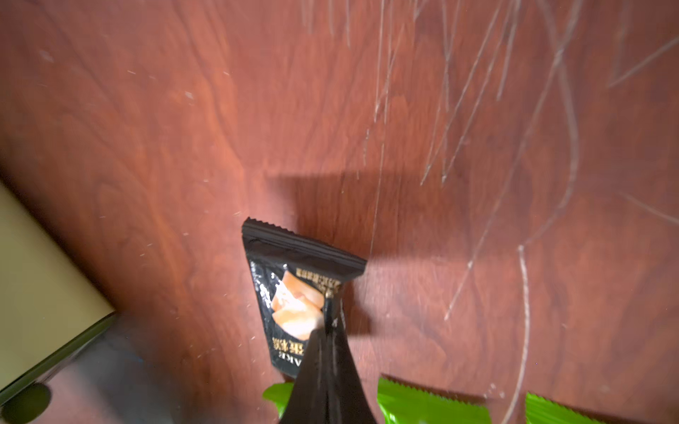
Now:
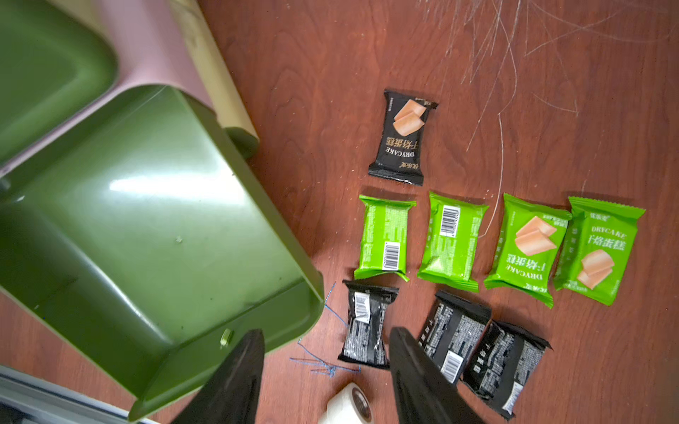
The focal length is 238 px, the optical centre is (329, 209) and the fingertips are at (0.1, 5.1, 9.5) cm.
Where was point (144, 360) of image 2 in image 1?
out of view
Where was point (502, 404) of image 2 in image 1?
out of view
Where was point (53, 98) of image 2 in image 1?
out of view
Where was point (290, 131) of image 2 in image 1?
[150, 281]
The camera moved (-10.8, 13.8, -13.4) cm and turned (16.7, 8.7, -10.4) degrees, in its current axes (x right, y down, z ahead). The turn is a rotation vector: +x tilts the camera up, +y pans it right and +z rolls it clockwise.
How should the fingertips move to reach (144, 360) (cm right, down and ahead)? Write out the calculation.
In image 1: out of view, so can't triangulate
Depth by eye: about 22.5 cm
Right of the camera: about -17.5 cm
Down from the camera: about 13.4 cm
Offset = (right, down, depth) - fingertips = (-17.5, 13.4, 22.5) - (0.1, 5.1, 9.5) = (-17.6, 8.3, 13.0) cm
Between the fingers? no
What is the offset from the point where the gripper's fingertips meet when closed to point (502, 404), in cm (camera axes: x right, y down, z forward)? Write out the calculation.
In image 1: out of view, so can't triangulate
Depth by eye: about 20.3 cm
Right of the camera: about 14.8 cm
Down from the camera: about 15.6 cm
Offset = (right, down, depth) - fingertips = (14.8, 15.6, 20.3) - (0.1, 5.1, 9.5) = (14.7, 10.5, 10.8) cm
Between the fingers? no
